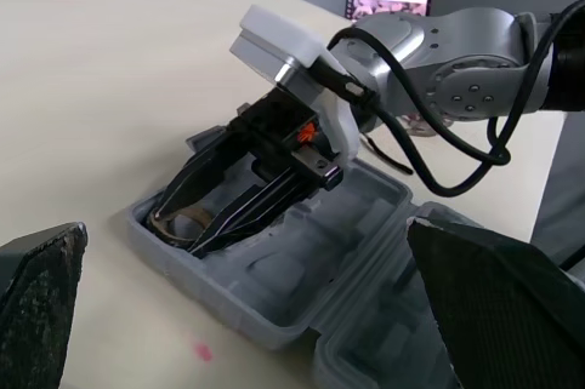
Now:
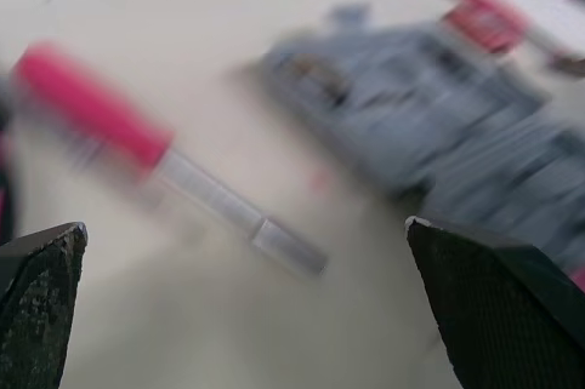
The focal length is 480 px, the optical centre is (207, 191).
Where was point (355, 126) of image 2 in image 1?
[231, 276]
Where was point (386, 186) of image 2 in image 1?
[274, 341]
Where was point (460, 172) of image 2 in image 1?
[342, 304]
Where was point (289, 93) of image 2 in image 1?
[157, 254]
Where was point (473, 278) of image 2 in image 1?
on the gripper
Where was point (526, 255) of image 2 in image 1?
on the gripper
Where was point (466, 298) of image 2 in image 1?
on the gripper
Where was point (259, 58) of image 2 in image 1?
[123, 210]
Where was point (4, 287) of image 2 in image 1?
on the gripper
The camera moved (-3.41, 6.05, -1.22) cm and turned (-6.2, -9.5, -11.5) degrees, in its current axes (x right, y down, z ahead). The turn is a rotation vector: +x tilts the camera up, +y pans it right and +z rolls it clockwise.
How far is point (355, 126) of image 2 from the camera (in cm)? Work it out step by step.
Same point in image 1: (231, 276)
Lens distortion: small
Without the rotation = (231, 276) rotated by (6.2, 9.5, 11.5) degrees = (298, 236)
Shift in y = 236 - 126 = 110 px
Pixels from centre = 236 - 191 = 45 px
Depth = (focal length * move down - pixels from centre * move ahead) / shift = (480 * 6.05 - 45 * (-1.22)) / 110 = (2904 - (-54.9)) / 110 = 2958.9 / 110 = 26.9 cm
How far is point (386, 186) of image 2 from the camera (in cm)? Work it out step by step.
Same point in image 1: (274, 341)
Lens distortion: small
Without the rotation = (274, 341) rotated by (6.2, 9.5, 11.5) degrees = (327, 308)
Shift in y = 308 - 186 = 122 px
Pixels from centre = 308 - 191 = 117 px
Depth = (focal length * move down - pixels from centre * move ahead) / shift = (480 * 6.05 - 117 * (-1.22)) / 122 = (2904 - (-142.74)) / 122 = 3046.74 / 122 = 25.0 cm
